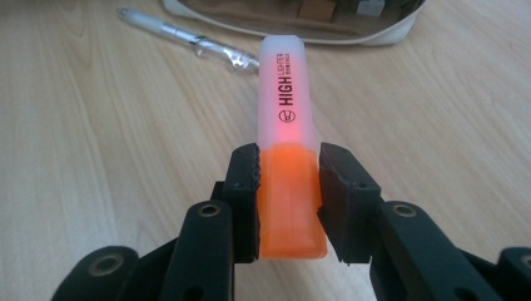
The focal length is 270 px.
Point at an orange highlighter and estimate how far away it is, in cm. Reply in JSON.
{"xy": [292, 233], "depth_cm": 7.6}
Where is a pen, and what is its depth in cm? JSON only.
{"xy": [242, 60], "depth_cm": 20.0}
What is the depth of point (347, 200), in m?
0.069
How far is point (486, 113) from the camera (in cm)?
17.5
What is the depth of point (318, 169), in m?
0.088
